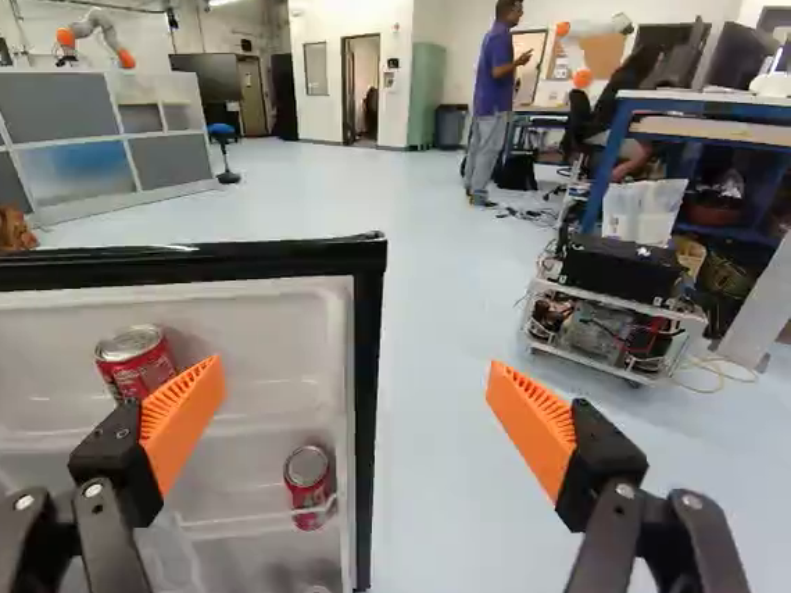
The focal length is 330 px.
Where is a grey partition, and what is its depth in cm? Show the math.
Position in the image: (56, 153)
Opposite edges: (68, 71), (68, 218)
Size in pixels = 218 − 71 = 147 px
Real size ≈ 125.9 cm
Distance from the camera = focal length × real size ÷ size in pixels = 330 × 125.9 ÷ 147 = 282.6 cm
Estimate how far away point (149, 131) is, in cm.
339.3
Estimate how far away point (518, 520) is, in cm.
85.0
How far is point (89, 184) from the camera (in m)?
3.10
